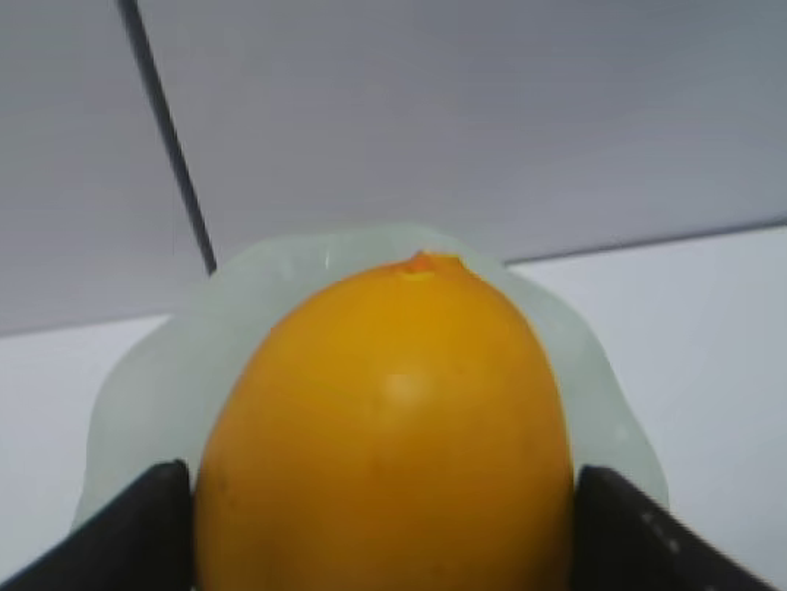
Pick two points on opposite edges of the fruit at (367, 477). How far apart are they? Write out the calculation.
True size ≈ 5.9 cm
Endpoints: (199, 477), (572, 477)
Apparent size = 572 − 199 = 373 px
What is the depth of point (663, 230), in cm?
36.7
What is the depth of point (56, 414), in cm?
32.0
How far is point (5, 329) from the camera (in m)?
0.33
